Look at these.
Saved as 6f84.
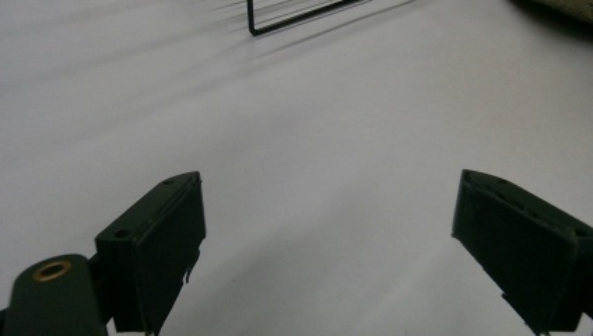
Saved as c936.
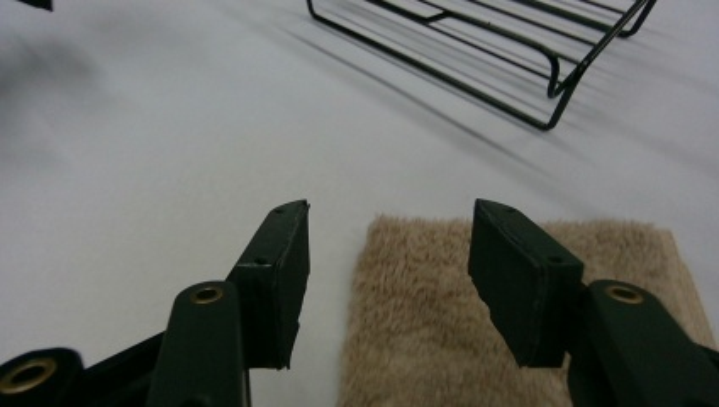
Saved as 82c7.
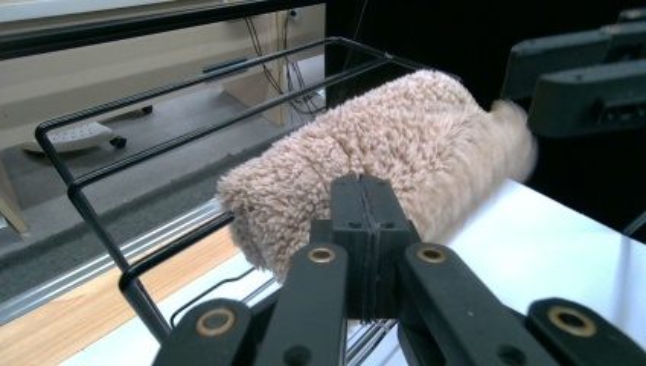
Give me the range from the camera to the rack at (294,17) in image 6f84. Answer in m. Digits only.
0.254
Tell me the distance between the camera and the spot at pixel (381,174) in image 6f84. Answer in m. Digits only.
0.167
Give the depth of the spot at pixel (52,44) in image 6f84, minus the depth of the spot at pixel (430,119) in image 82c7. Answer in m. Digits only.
0.060
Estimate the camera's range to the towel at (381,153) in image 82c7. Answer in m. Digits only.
0.132
